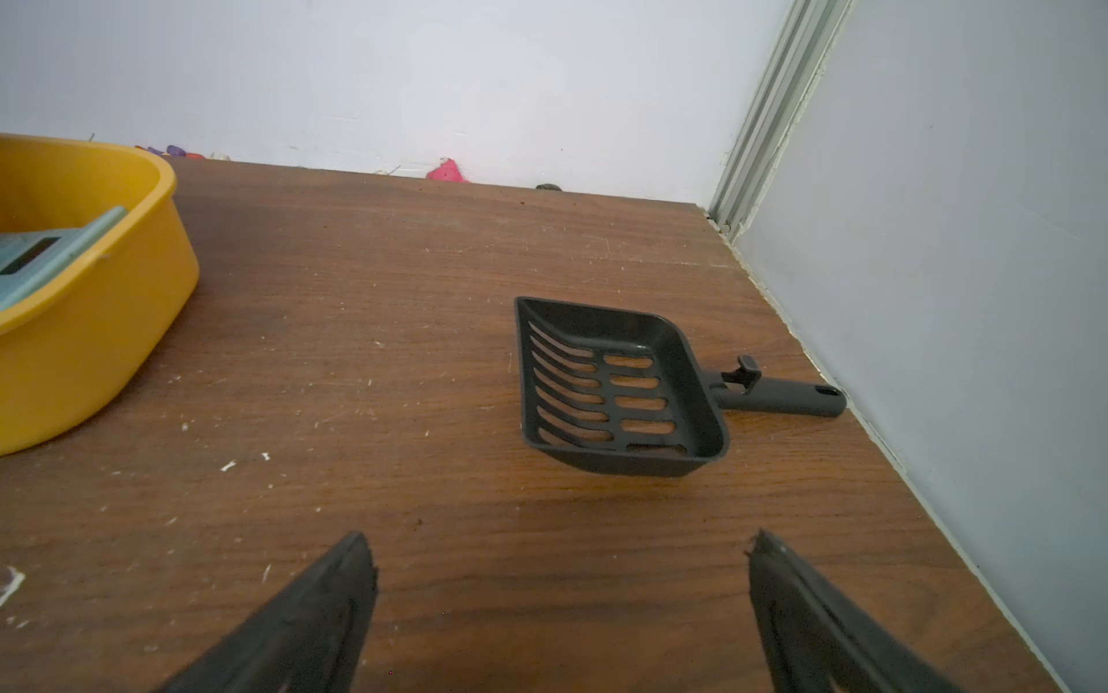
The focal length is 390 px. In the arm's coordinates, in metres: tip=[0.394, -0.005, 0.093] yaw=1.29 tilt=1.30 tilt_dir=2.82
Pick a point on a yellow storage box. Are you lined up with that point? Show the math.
Yellow storage box: pixel (144, 272)
Going straight down, the gripper lands at: (525, 648)
Error right in the picture: about -0.202 m
Error up in the picture: about 0.126 m
Picture right, in the arm's axes = (cos(yaw), sin(yaw)) = (cos(1.29), sin(1.29)) = (0.277, 0.961)
Picture up, in the arm's axes = (-sin(yaw), cos(yaw)) = (-0.961, 0.277)
Move = error right * picture right + error up * picture up = -0.202 * (0.277, 0.961) + 0.126 * (-0.961, 0.277) = (-0.177, -0.159) m
New position = tip + move = (0.394, -0.005) + (-0.177, -0.159) = (0.217, -0.164) m
Distance to move = sqrt((-0.177)^2 + (-0.159)^2) = 0.238 m
Lined up (within 0.02 m)? 0.238 >= 0.02, so no
